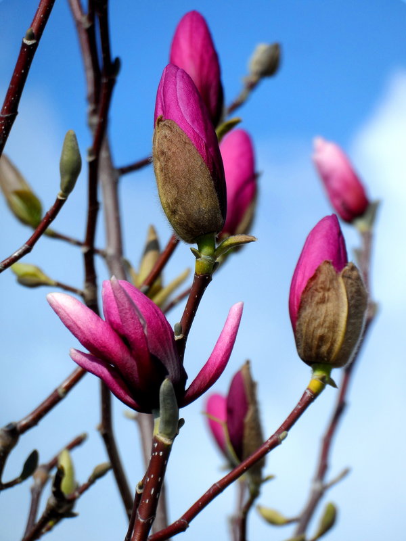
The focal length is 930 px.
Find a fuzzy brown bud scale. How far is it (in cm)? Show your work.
Pixel: (184, 183)
Edges: (161, 117), (201, 234)
Size in pixels = √((201 − 161)² + (234 − 117)²) = 124 px
Actual size ≈ 4.0 cm
Depth = focal length × actual size ÷ size in pixels = 930 × 4.0 ÷ 124 = 30.0 cm
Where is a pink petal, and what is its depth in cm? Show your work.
Pixel: (191, 120)
Edges: (165, 67), (224, 214)
Size in pixels = √((224 − 165)² + (214 − 67)²) = 158 px
Actual size ≈ 5.2 cm
Depth = focal length × actual size ÷ size in pixels = 930 × 5.2 ÷ 158 = 30.6 cm
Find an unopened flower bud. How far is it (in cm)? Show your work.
Pixel: (187, 159)
Edges: (172, 64), (200, 236)
Size in pixels = √((200 − 172)² + (236 − 64)²) = 174 px
Actual size ≈ 5.7 cm
Depth = focal length × actual size ÷ size in pixels = 930 × 5.7 ÷ 174 = 30.5 cm
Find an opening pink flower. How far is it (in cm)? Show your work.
Pixel: (138, 345)
Edges: (49, 302), (218, 377)
Size in pixels = √((218 − 49)² + (377 − 302)²) = 185 px
Actual size ≈ 5.6 cm
Depth = focal length × actual size ÷ size in pixels = 930 × 5.6 ÷ 185 = 28.2 cm
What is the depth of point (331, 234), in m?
0.327
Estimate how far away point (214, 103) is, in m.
0.372
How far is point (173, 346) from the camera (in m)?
0.284
